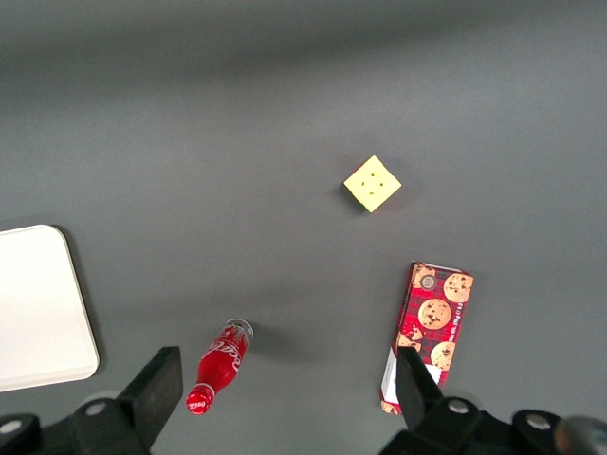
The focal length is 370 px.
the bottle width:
5.0 cm.
